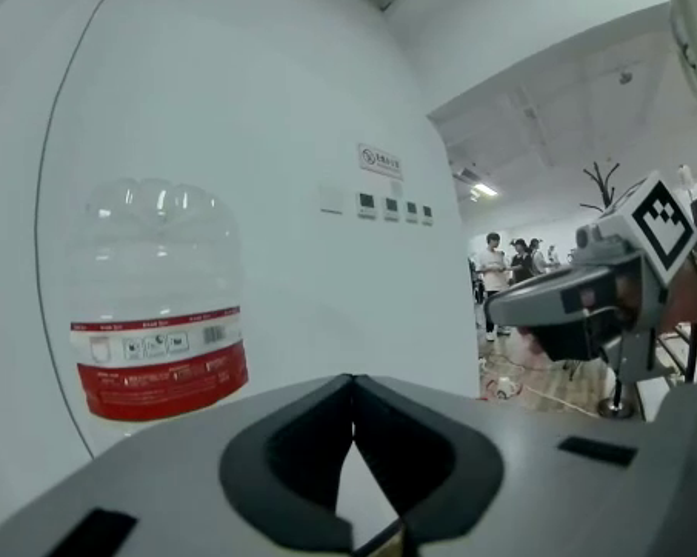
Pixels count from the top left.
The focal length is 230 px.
Quick one: the bottle at (156, 317) or pixel (166, 106), which is farther out from the camera? Use a full sentence.
=> Comparing pixel (166, 106) with the bottle at (156, 317), the object at greater depth is pixel (166, 106).
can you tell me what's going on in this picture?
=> a gripper's dark jaws point into a white-walled room with a big clear water bottle on the left, wall switches ahead, and another device with a black and white marker plus some people off to the right.
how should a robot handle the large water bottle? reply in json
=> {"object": "large water bottle", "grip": "support it with both arms around the body", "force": "gentle but firm, the plastic is thin", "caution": "it may be heavy, so keep it steady and don't tip it"}
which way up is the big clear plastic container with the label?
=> upside down
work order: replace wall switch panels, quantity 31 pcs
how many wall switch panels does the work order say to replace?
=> the work order says to replace 31 pcs.
